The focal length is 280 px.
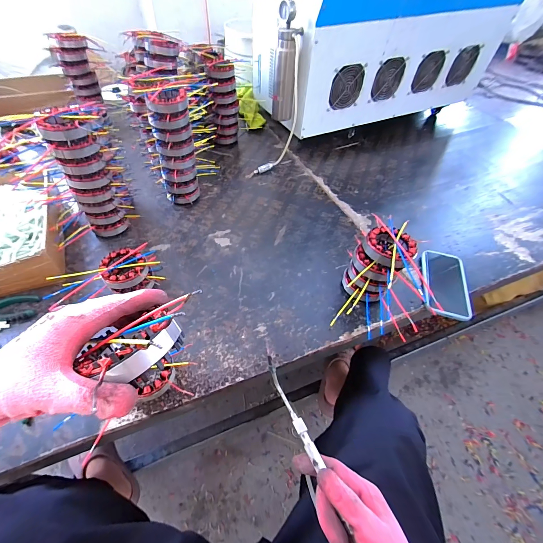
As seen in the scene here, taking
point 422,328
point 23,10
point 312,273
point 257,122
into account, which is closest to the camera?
point 312,273

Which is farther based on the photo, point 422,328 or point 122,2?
point 122,2

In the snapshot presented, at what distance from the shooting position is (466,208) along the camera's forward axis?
82.5 cm

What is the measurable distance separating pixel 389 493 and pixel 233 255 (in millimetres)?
485

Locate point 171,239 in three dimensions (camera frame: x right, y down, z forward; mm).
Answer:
(-244, -76, 656)

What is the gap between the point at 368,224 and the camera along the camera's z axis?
0.73m

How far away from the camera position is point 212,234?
67.9 centimetres

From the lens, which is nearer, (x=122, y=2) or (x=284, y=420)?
(x=284, y=420)

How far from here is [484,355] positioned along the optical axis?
1.11m

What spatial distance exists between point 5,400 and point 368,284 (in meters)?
0.51

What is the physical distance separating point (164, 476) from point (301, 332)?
2.233ft

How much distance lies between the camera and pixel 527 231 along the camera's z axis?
752mm

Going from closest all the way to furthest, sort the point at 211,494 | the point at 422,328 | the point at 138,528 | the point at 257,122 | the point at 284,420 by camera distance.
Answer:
the point at 138,528 → the point at 211,494 → the point at 284,420 → the point at 257,122 → the point at 422,328

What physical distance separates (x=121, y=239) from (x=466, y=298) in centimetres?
76.0

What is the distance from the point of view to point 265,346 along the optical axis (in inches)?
19.75

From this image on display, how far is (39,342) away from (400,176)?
97.0 centimetres

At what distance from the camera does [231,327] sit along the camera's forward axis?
1.712 feet

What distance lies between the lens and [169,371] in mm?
431

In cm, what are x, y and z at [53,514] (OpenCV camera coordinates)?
(-26.5, 29.4, 31.3)

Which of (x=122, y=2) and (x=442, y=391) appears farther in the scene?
(x=122, y=2)

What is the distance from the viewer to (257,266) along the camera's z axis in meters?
0.62

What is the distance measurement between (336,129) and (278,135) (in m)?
0.19

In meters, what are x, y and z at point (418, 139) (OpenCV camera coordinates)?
(0.528, -0.484, 1.086)
